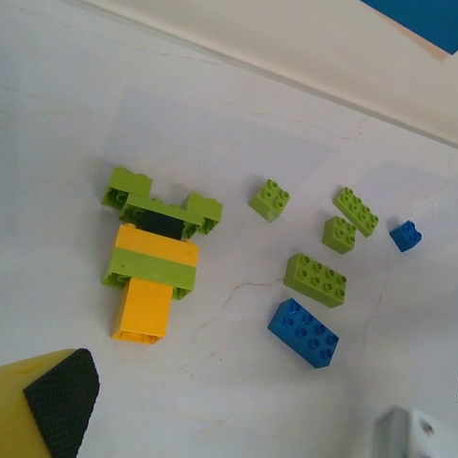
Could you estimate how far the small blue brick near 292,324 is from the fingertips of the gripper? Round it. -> about 25 cm
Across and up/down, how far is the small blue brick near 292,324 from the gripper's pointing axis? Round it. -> right: 1 cm, then down: 15 cm
